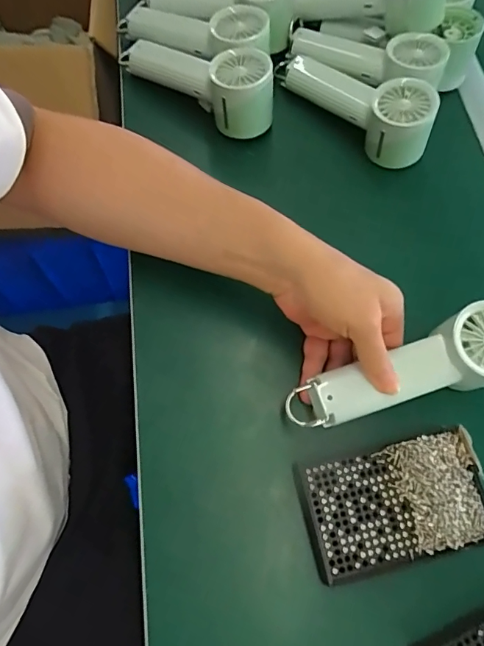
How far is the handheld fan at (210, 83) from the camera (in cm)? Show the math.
Edges: (121, 65), (273, 75)
True size ≈ 15.9 cm
Apparent size = √((273 − 121)² + (75 − 65)²) = 152 px
Focal length ≈ 450 px
Depth = focal length × true size ÷ apparent size = 450 × 15.9 ÷ 152 = 47.1 cm
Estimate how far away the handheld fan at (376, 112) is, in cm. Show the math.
Edges: (275, 73), (440, 105)
True size ≈ 17.9 cm
Apparent size = √((440 − 275)² + (105 − 73)²) = 168 px
Depth = focal length × true size ÷ apparent size = 450 × 17.9 ÷ 168 = 47.9 cm
